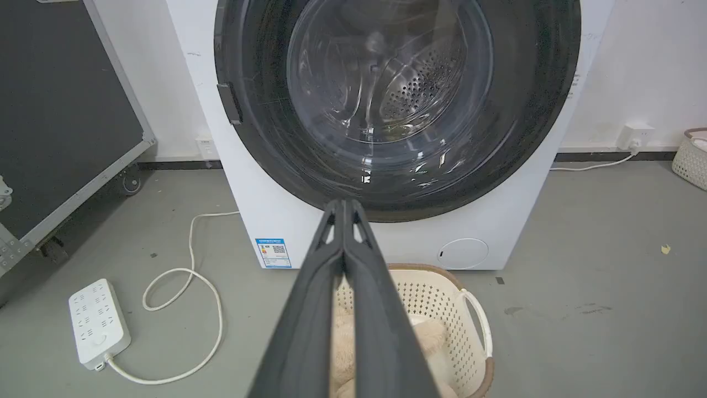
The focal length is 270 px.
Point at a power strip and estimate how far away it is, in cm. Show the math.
Pixel: (101, 336)
Edge pixels: (74, 333), (123, 316)
Size in pixels = √((123 - 74)² + (333 - 316)²) = 52 px
Physical size ≈ 11.3 cm
Depth = focal length × physical size / size in pixels = 270 × 11.3 / 52 = 58.7 cm
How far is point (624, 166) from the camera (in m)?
1.000
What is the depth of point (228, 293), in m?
0.681
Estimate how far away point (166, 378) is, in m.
0.531
